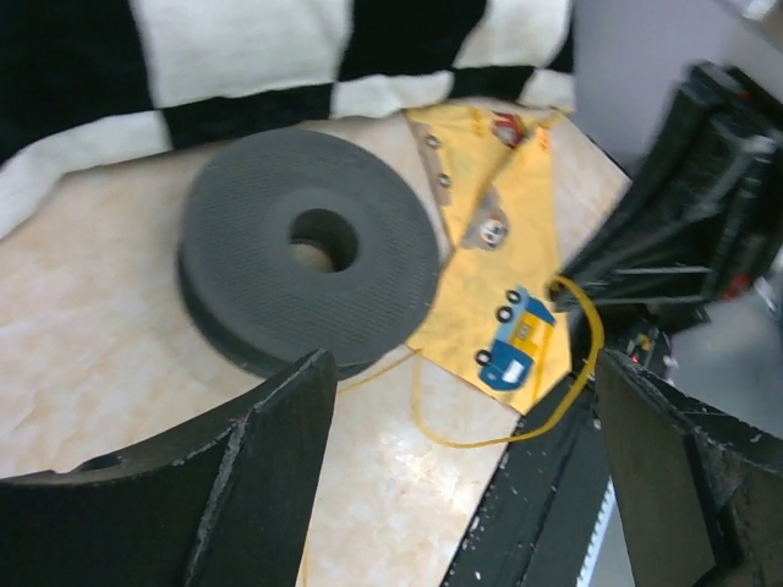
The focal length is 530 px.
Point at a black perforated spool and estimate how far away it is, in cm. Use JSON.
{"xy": [293, 188], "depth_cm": 40.9}
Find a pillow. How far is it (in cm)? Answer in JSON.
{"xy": [87, 84], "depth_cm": 33.3}
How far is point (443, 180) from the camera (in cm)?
57.6
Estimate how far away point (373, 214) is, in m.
0.439
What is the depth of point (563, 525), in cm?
48.6
